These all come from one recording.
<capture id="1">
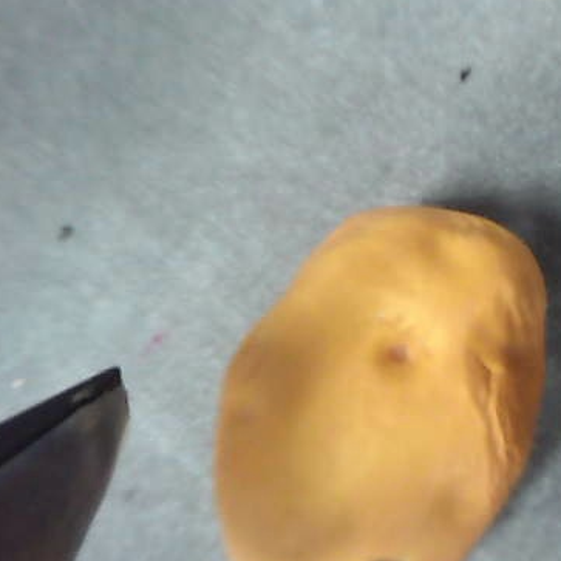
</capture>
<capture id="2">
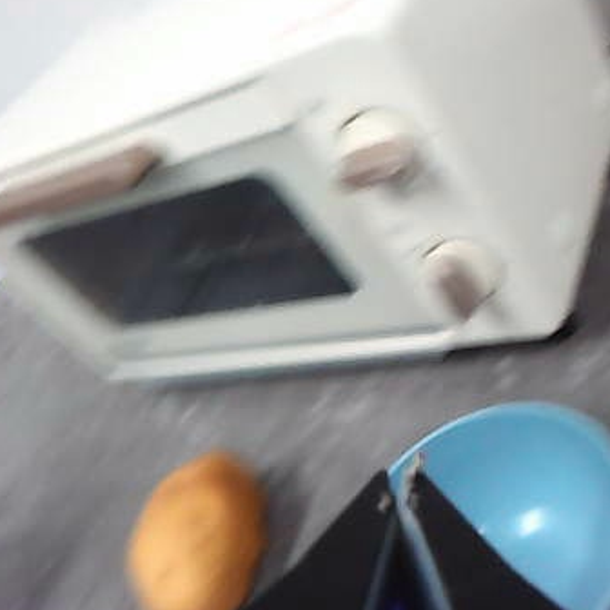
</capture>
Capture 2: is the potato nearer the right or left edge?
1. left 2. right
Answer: 1
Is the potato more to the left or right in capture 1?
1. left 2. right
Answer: 2
